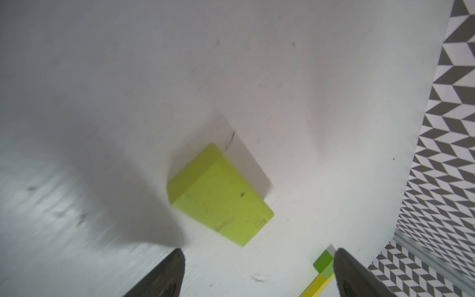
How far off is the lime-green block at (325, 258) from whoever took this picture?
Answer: 26.2 cm.
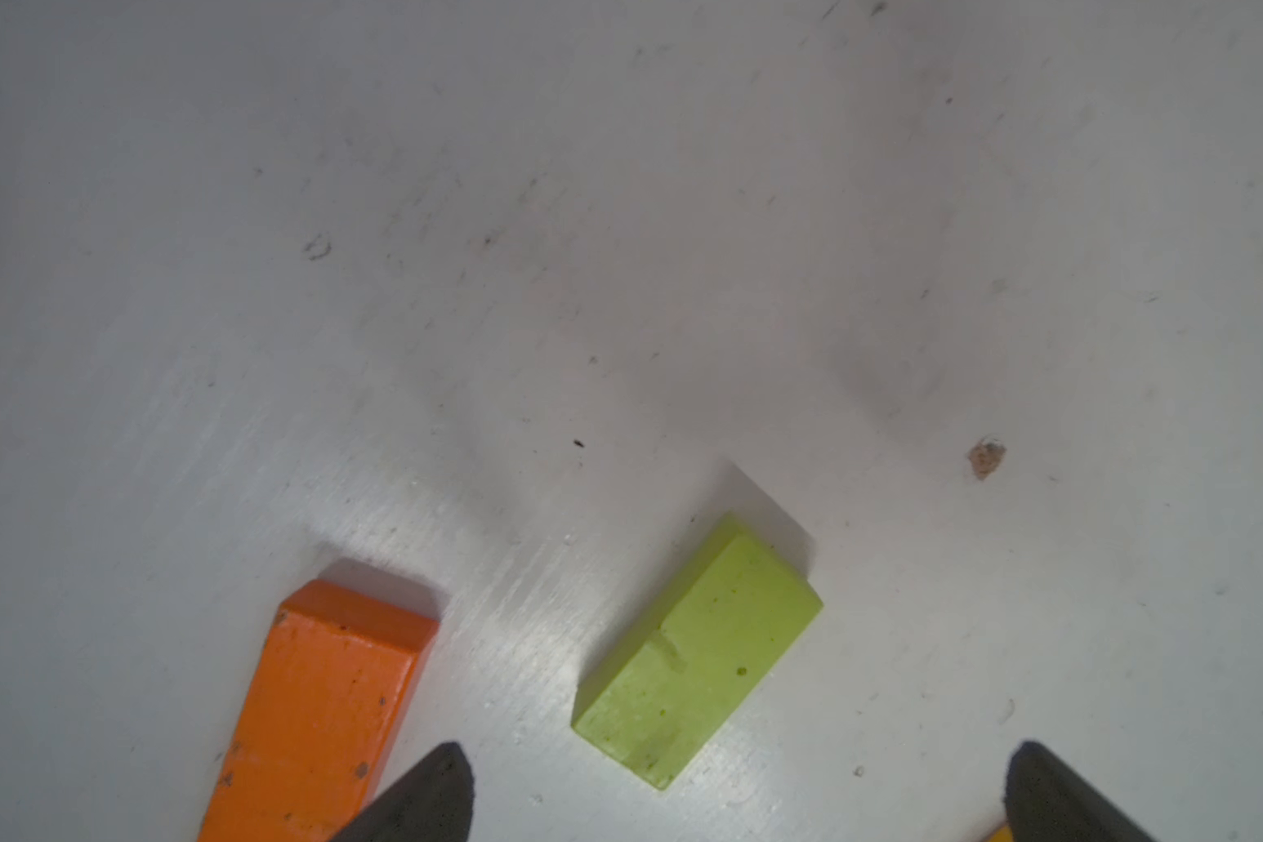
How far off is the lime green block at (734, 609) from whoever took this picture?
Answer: 13.5 cm.
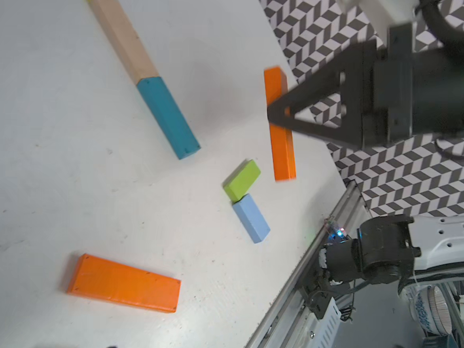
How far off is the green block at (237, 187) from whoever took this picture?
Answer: 36.7 cm.
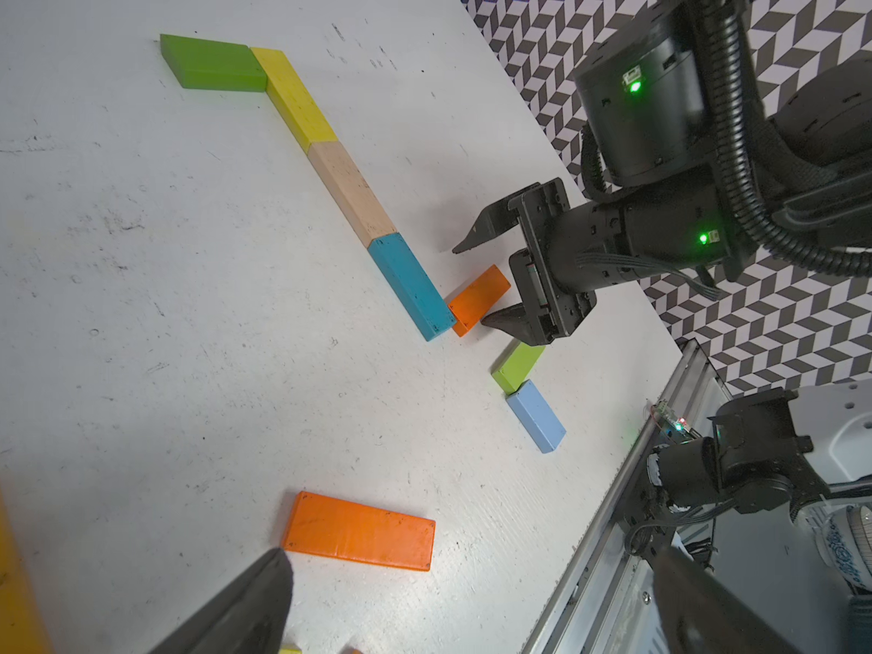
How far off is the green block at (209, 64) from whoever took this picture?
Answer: 27.3 cm.
